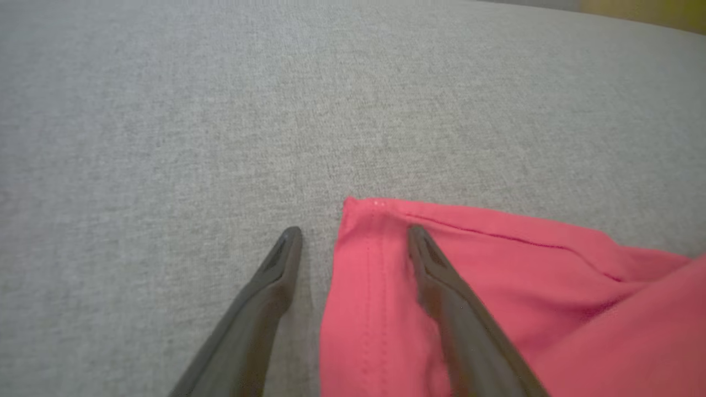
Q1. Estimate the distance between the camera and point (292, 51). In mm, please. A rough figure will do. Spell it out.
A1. one hundred forty-seven millimetres

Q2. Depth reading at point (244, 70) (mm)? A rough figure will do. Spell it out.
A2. one hundred thirty-six millimetres

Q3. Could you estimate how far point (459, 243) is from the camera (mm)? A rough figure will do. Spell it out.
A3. one hundred seven millimetres

